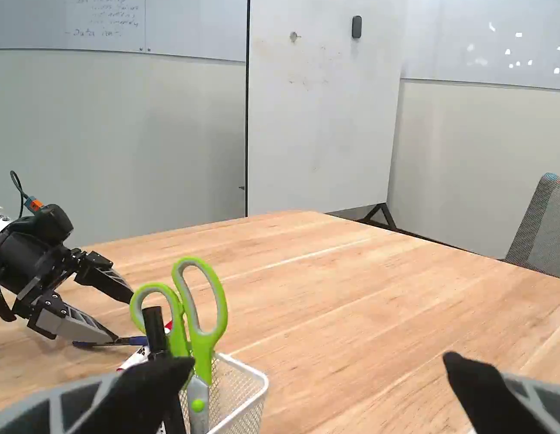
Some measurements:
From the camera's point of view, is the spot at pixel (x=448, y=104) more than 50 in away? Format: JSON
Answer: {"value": true}
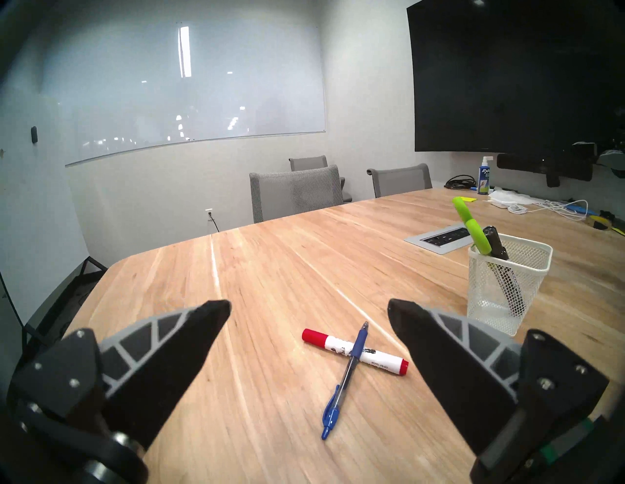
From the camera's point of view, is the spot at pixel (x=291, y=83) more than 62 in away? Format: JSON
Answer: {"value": true}
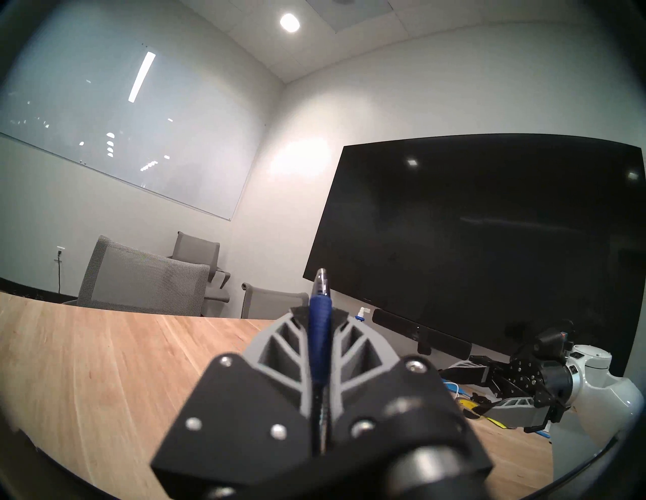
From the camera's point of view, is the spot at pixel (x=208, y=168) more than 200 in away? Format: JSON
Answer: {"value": false}
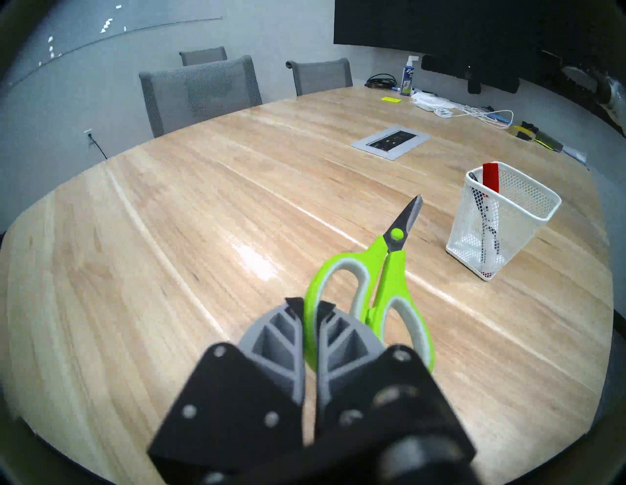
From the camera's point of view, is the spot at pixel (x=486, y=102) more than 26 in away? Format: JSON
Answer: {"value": true}
